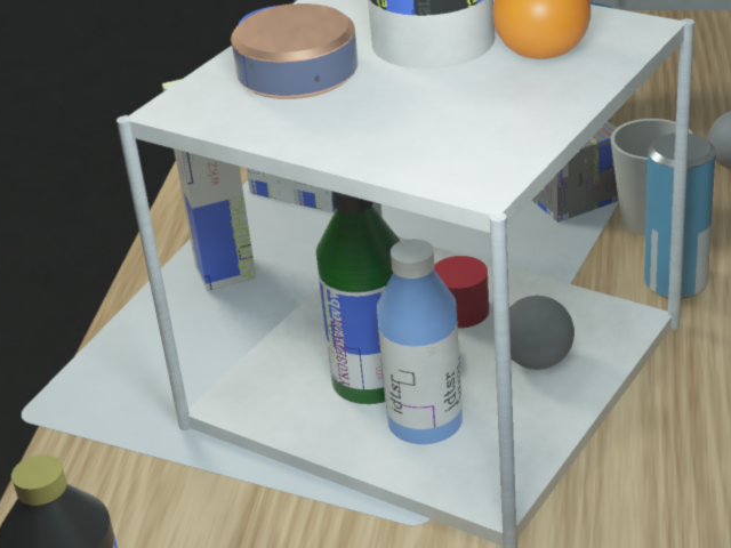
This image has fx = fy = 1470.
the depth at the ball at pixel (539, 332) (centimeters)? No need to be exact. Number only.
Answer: 110
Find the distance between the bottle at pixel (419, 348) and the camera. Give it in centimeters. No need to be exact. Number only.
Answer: 103
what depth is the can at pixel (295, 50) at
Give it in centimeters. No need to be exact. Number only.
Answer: 97
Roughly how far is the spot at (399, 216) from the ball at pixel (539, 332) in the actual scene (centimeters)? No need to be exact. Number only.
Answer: 30
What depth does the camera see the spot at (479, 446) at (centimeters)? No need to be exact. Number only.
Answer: 107
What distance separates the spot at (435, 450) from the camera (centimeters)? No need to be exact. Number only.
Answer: 107
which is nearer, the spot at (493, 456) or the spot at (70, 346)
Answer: spot at (493, 456)
